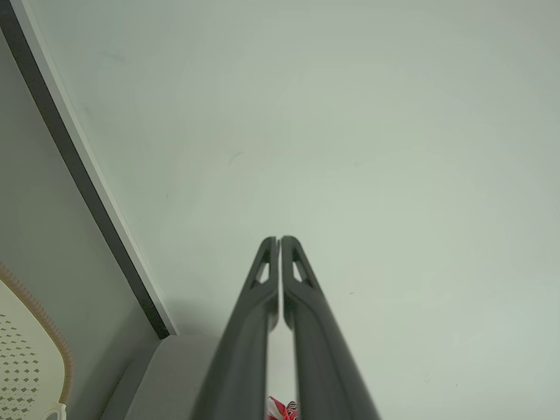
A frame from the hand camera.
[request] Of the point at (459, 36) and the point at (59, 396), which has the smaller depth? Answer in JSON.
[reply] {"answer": "point at (59, 396)"}
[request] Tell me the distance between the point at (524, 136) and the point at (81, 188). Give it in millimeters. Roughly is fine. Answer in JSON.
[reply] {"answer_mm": 921}
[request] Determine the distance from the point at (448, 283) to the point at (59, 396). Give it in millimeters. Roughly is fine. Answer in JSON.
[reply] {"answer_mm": 823}
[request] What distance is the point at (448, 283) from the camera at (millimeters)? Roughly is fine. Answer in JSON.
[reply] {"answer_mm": 721}
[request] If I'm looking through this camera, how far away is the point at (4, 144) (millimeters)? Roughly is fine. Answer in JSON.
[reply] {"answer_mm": 473}
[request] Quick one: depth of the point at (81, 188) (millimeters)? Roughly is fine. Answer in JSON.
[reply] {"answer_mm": 629}
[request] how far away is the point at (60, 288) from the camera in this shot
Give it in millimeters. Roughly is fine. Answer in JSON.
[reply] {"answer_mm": 550}
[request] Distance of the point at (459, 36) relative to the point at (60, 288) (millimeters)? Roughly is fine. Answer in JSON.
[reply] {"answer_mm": 868}
